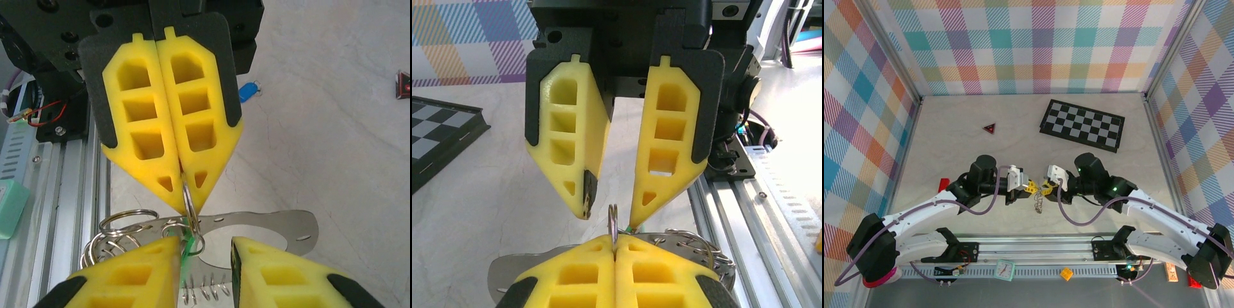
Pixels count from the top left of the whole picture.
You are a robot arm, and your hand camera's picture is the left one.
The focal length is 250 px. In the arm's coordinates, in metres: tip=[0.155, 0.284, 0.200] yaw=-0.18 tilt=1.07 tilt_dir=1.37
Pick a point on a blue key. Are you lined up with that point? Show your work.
Blue key: at (250, 90)
Going straight down, the gripper lands at: (199, 300)
Offset right in the image ≈ 0.081 m
Offset up in the image ≈ 0.292 m
Image right, in the arm's axes = (cos(yaw), sin(yaw)) = (cos(-0.18), sin(-0.18)) = (0.984, -0.179)
Image up, in the arm's axes = (-sin(yaw), cos(yaw)) = (0.179, 0.984)
Move = offset right × image right + offset up × image up = 0.081 × (0.984, -0.179) + 0.292 × (0.179, 0.984) = (0.132, 0.273) m
Target = tip + move = (0.155, 0.284) + (0.132, 0.273) = (0.287, 0.557) m
Distance to move = √(0.132² + 0.273²) = 0.303 m
Lined up (within 0.02 m)? 0.303 ≥ 0.02, so no
